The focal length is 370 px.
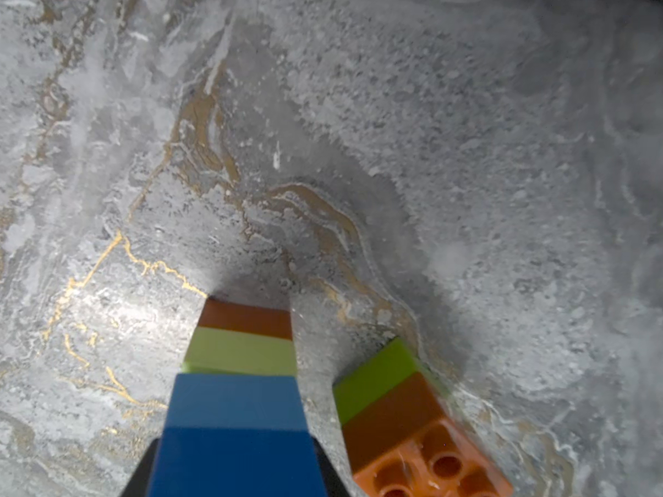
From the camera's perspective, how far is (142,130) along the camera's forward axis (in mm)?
110

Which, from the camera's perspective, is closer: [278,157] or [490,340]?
[278,157]

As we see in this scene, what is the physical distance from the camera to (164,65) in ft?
0.35

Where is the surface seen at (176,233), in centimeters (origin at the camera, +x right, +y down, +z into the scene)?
(-5.4, -0.5, 12.0)

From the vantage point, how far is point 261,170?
0.12m

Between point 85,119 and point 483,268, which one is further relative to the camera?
point 483,268

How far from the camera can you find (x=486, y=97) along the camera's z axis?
125 millimetres

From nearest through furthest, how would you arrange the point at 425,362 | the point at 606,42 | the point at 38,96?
the point at 38,96 < the point at 606,42 < the point at 425,362

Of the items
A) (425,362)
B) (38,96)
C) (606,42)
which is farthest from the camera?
(425,362)

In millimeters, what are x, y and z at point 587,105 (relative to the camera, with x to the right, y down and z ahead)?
(71, -39, 131)

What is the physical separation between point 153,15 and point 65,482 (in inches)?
7.16

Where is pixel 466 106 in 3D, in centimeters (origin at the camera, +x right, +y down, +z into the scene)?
(3.8, -4.0, 12.5)

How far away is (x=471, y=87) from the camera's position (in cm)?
12.3

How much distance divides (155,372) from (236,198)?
0.07 meters

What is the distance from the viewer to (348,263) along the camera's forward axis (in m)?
0.13

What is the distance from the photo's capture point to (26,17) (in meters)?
0.10

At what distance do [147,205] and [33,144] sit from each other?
0.04m

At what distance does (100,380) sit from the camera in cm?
13.1

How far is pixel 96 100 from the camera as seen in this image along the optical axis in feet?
0.34

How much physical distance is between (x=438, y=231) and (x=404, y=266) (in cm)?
1.5

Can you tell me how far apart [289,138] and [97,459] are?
0.15 m
